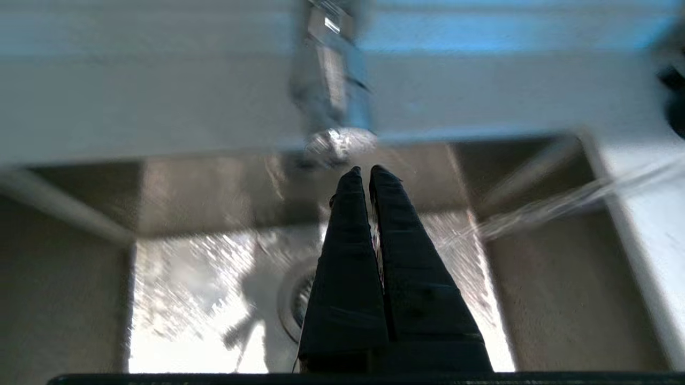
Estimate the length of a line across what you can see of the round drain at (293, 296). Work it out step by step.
True size ≈ 8.2 cm
Edge pixels: (285, 329), (302, 261)
Size in the image = √((302 - 285)² + (329 - 261)²) = 70 px
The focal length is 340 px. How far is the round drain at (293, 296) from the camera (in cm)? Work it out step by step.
Distance from the camera = focal length · true size / size in the image = 340 · 8.2 / 70 = 39.8 cm
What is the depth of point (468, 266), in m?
0.461
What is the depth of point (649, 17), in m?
0.316
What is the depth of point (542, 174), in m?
0.349
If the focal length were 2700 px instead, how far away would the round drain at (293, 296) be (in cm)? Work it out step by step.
Distance from the camera = focal length · true size / size in the image = 2700 · 8.2 / 70 = 316.3 cm
